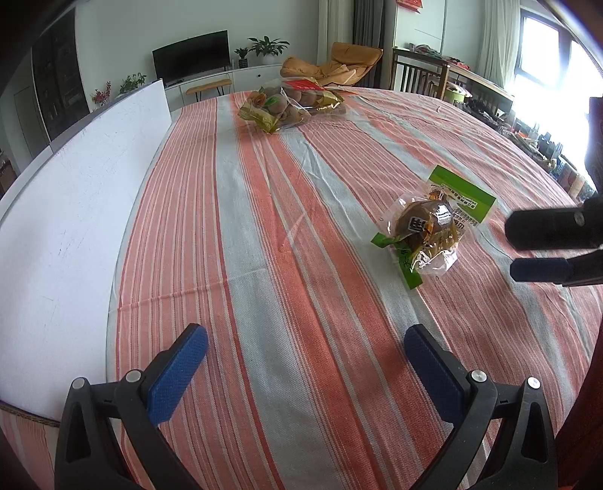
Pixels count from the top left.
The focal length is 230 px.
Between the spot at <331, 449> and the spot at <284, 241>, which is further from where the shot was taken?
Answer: I think the spot at <284, 241>.
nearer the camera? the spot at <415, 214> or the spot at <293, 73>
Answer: The spot at <415, 214> is nearer the lens.
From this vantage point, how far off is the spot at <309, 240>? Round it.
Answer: Depth: 15 centimetres.
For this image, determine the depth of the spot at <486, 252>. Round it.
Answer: It's 14 centimetres away.
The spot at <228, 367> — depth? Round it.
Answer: Roughly 10 centimetres.
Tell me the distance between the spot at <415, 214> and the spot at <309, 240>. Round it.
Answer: I get 7 centimetres.
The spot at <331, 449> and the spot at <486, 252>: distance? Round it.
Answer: Looks like 18 centimetres.
